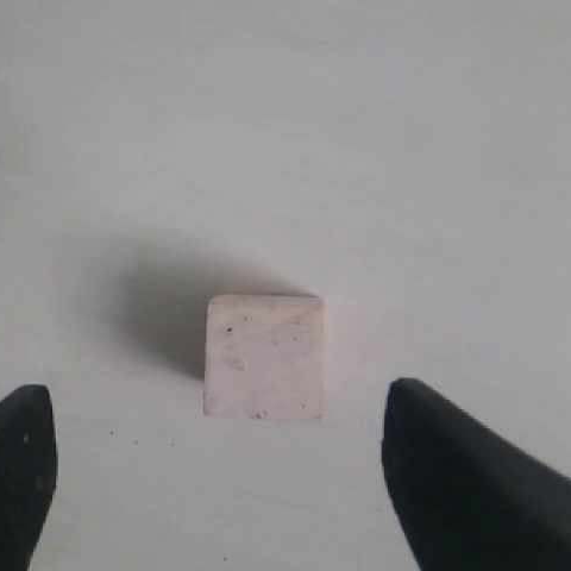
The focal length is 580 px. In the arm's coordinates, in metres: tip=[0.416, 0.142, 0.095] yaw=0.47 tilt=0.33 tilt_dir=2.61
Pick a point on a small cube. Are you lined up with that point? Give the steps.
Small cube: at (265, 375)
Where the gripper would land: (254, 346)
Error right in the picture ~ 0.004 m
Error up in the picture ~ -0.010 m
Picture right, in the arm's axes = (cos(yaw), sin(yaw)) = (cos(0.47), sin(0.47)) = (0.892, 0.453)
Picture up, in the arm's axes = (-sin(yaw), cos(yaw)) = (-0.453, 0.892)
Move = error right * picture right + error up * picture up = 0.004 * (0.892, 0.453) + (-0.010) * (-0.453, 0.892) = (0.008, -0.007) m
Target = tip + move = (0.416, 0.142) + (0.008, -0.007) = (0.424, 0.135) m
Distance to move = sqrt(0.008**2 + (-0.007)**2) = 0.011 m
Lined up (within 0.02 m)? 0.011 < 0.02, so yes
